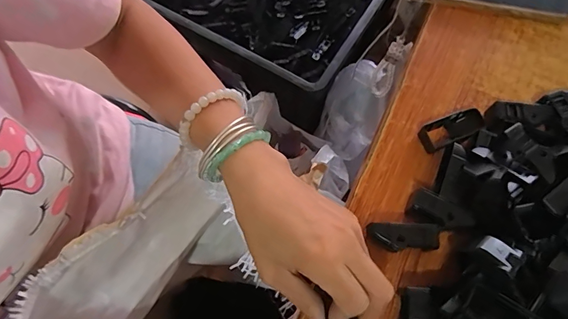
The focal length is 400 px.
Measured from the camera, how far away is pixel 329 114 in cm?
83.2

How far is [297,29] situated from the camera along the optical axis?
787 millimetres

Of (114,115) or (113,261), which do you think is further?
(114,115)

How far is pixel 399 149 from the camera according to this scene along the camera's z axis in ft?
1.095

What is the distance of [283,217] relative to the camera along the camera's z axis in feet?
0.796

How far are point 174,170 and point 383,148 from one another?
17.5 cm

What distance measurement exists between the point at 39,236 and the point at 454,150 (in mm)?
320

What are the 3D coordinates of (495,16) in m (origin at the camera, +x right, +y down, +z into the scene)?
(0.204, -0.138, 0.382)

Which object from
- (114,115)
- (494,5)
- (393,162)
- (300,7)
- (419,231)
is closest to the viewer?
(419,231)

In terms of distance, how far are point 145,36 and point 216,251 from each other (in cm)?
26.2

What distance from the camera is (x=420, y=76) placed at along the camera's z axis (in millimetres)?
357

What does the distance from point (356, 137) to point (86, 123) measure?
542 mm

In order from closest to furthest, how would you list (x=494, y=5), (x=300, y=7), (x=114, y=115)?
1. (x=494, y=5)
2. (x=114, y=115)
3. (x=300, y=7)

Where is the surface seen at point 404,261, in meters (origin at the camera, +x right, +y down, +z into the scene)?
(0.091, 0.077, 0.300)

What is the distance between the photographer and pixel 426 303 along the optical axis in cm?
26.7

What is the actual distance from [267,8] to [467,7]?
0.485 m

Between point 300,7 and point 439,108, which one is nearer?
point 439,108

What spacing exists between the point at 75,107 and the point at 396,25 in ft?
2.904

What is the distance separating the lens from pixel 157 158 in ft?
1.431

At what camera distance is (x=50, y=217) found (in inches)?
11.47

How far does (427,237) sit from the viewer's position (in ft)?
0.937

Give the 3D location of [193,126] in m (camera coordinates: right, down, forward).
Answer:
(-0.067, -0.025, 0.297)

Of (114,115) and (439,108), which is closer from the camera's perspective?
(439,108)
